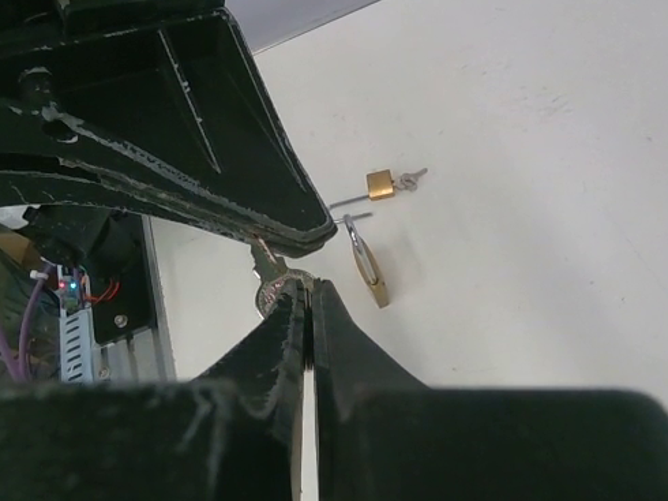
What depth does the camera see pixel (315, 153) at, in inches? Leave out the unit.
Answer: 24.1
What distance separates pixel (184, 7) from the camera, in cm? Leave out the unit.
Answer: 16.1
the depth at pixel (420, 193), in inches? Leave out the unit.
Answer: 22.0
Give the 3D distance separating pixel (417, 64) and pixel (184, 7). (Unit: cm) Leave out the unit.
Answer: 52.3
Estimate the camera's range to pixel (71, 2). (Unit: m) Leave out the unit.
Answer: 0.143
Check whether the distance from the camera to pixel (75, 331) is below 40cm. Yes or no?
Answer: no
